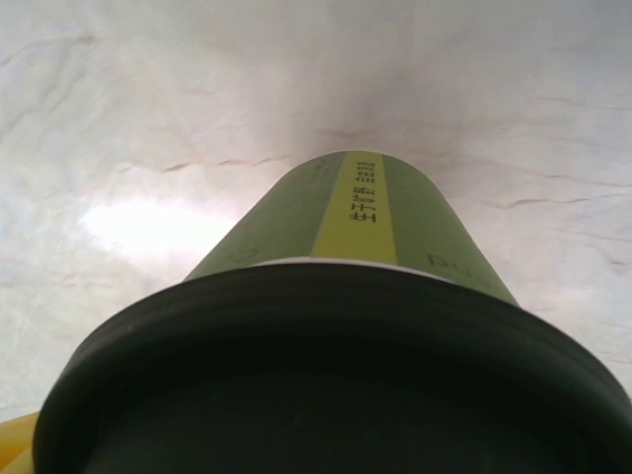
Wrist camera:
(1) camera to the black lid near [348, 394] distance pls
If something is missing from the image, reply N/A.
Solution: 0.043 metres
(2) How far does point [324, 415] lie from the point of view of this shot?
Solution: 0.042 metres
